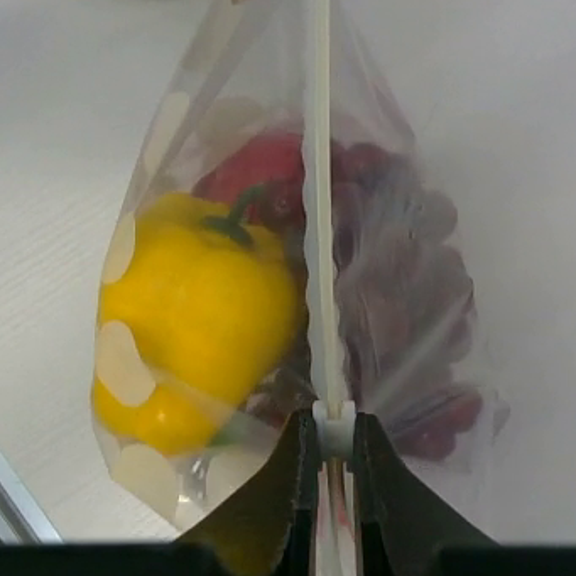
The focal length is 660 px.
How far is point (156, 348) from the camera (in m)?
0.214
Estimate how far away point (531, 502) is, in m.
0.388
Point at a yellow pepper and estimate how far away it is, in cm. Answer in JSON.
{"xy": [208, 299], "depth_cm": 21.3}
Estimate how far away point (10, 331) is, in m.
0.371
